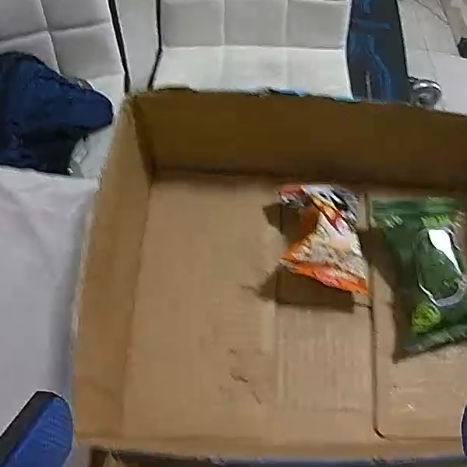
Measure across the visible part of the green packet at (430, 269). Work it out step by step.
Actual span ≈ 12.2 cm
Opposite edges: (416, 197), (446, 346)
Span in pixels = √((446 − 416)² + (346 − 197)²) = 152 px
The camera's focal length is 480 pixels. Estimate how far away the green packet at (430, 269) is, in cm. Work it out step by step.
Depth = focal length × actual span / span in pixels = 480 × 12.2 / 152 = 38.5 cm
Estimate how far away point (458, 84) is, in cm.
149.7
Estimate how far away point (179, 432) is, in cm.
33.2
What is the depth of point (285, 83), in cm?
89.3
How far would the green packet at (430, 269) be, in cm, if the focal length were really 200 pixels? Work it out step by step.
Depth = focal length × actual span / span in pixels = 200 × 12.2 / 152 = 16.1 cm
